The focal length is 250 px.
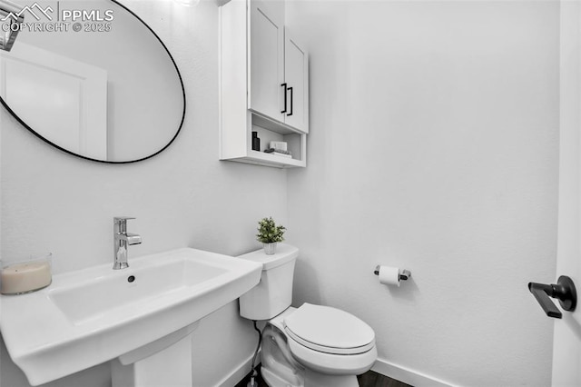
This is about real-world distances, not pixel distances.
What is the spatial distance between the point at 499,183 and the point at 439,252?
1.47 feet

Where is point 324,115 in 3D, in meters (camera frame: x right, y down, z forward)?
(0.24, -0.54, 1.73)

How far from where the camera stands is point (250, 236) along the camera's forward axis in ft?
5.07

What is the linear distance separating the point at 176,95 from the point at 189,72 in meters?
0.16

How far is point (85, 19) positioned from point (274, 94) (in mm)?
848

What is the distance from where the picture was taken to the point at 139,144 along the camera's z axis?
3.34 ft

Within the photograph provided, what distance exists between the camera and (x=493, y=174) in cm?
124

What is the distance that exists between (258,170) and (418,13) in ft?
4.26

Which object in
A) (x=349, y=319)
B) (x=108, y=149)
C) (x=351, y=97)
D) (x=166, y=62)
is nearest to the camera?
(x=108, y=149)

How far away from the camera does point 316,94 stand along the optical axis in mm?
1763

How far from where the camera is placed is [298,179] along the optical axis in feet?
6.01

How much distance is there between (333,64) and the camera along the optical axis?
1.69m

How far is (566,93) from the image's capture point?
57 cm

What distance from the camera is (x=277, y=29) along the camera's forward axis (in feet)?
4.79

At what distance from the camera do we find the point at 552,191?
3.70 feet

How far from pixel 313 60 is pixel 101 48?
4.22 feet

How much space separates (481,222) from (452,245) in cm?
18

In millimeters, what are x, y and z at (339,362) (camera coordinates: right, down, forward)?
(215, 732, 1076)

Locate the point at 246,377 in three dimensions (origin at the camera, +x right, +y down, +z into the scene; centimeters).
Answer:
(-26, 109, 146)

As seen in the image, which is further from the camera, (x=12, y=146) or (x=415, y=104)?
(x=415, y=104)

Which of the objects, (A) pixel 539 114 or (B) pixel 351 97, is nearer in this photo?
(A) pixel 539 114

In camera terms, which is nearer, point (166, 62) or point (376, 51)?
point (166, 62)

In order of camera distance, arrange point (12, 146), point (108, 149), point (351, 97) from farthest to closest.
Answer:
point (351, 97), point (108, 149), point (12, 146)
